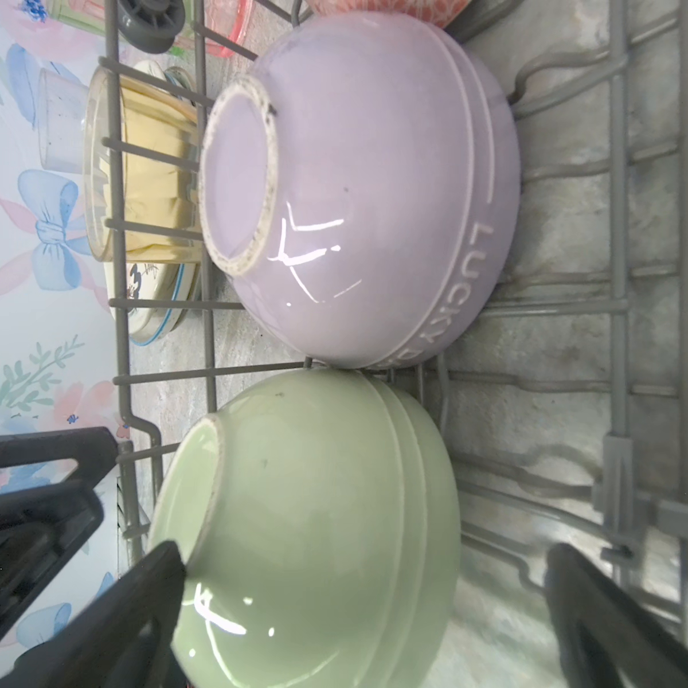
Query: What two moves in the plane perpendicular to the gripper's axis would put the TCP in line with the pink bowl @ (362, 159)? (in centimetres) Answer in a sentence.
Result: The in-plane displacement from the gripper axis to the pink bowl @ (362, 159) amounts to 0.1 centimetres right and 8.3 centimetres up.
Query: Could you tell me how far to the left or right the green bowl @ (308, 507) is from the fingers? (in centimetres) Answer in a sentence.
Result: The left/right gap between the gripper fingers and the green bowl @ (308, 507) measures 1.3 centimetres left.
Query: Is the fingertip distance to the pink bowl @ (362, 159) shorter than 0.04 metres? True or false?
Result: false
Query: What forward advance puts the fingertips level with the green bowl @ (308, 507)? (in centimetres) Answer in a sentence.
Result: The approach depth from the fingertips to the green bowl @ (308, 507) is about 0.9 centimetres.
